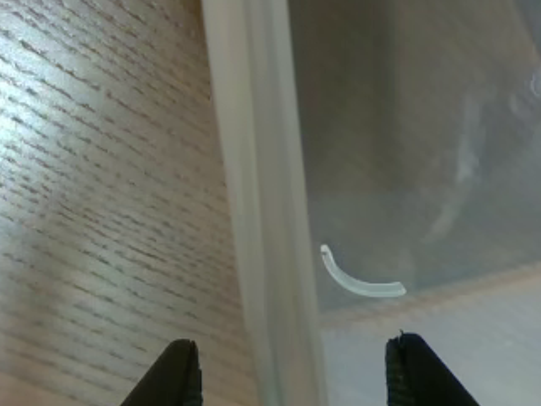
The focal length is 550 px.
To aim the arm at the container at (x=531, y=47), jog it 2.5 inches right and 1.3 inches up.
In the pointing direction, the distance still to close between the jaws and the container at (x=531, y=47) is 3.6 inches.
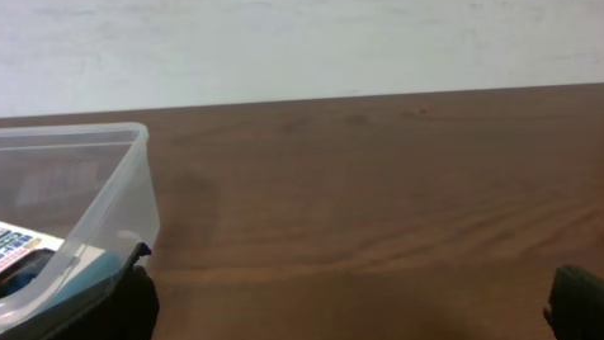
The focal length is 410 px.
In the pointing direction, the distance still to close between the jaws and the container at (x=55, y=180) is 9.6 inches.
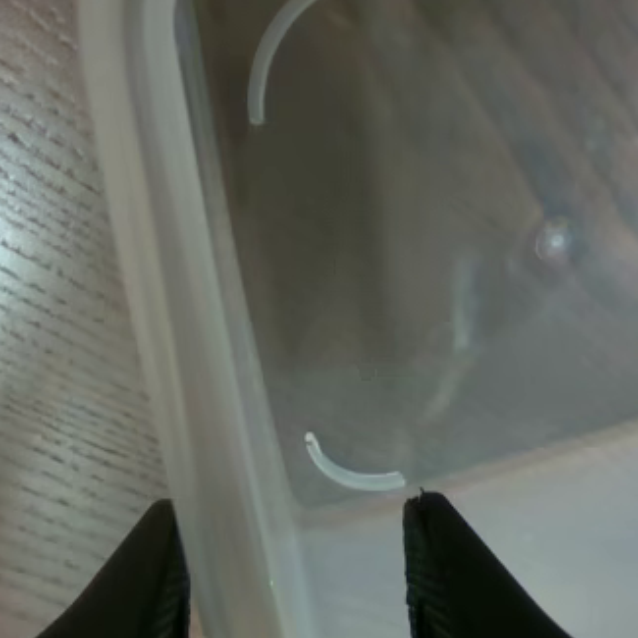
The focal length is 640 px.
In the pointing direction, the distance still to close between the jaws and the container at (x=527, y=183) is 3.6 inches.
